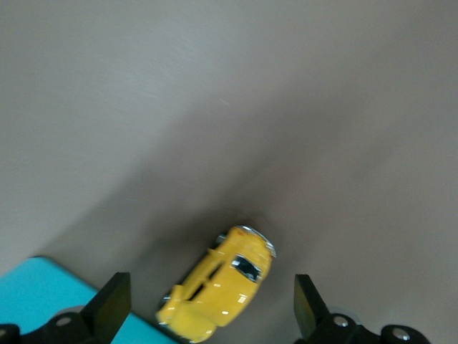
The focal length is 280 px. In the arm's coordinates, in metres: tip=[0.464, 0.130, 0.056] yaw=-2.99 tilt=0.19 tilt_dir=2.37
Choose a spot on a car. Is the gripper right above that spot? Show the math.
Car: pixel (221, 282)
Where the gripper would land: (209, 230)
Offset right in the image ~ 0.007 m
Offset up in the image ~ -0.028 m
Image right, in the arm's axes = (cos(yaw), sin(yaw)) = (cos(-2.99), sin(-2.99)) = (-0.989, -0.151)
Image up, in the arm's axes = (-sin(yaw), cos(yaw)) = (0.151, -0.989)
Move = offset right * image right + offset up * image up = 0.007 * (-0.989, -0.151) + (-0.028) * (0.151, -0.989) = (-0.011, 0.027) m
Target = tip + move = (0.464, 0.130) + (-0.011, 0.027) = (0.453, 0.157) m
Length of the move = sqrt((-0.011)**2 + 0.027**2) = 0.029 m
Lined up (within 0.02 m)? 0.029 >= 0.02, so no
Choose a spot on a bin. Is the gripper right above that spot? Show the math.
Bin: pixel (43, 294)
Where the gripper would land: (209, 230)
Offset right in the image ~ -0.114 m
Offset up in the image ~ -0.020 m
Image right, in the arm's axes = (cos(yaw), sin(yaw)) = (cos(-2.99), sin(-2.99)) = (-0.989, -0.151)
Image up, in the arm's axes = (-sin(yaw), cos(yaw)) = (0.151, -0.989)
Move = offset right * image right + offset up * image up = -0.114 * (-0.989, -0.151) + (-0.020) * (0.151, -0.989) = (0.110, 0.037) m
Target = tip + move = (0.464, 0.130) + (0.110, 0.037) = (0.574, 0.167) m
Length of the move = sqrt(0.110**2 + 0.037**2) = 0.116 m
Lined up (within 0.02 m)? 0.116 >= 0.02, so no
